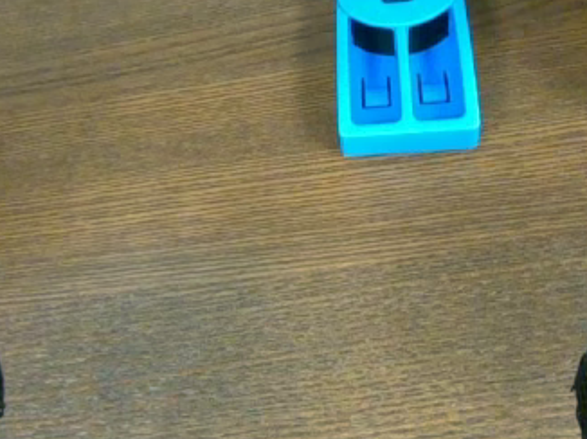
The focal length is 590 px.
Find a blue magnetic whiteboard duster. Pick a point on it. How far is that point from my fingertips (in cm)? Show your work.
Where the fingertips would meet: at (289, 365), depth ≈ 9.5 cm
Blue magnetic whiteboard duster: at (407, 78), depth ≈ 22.2 cm
Ahead = object depth - fingertip depth = 22.2 - 9.5 = 12.7 cm
Right of the fingertips ≈ 4.4 cm
Down from the fingertips ≈ -6.4 cm
Distance = √(ahead² + right² + down²) = √(12.7² + 4.4² + (-6.4)²) = 14.9 cm
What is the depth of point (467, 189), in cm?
21.9
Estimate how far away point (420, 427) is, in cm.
18.2
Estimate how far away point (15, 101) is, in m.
0.280
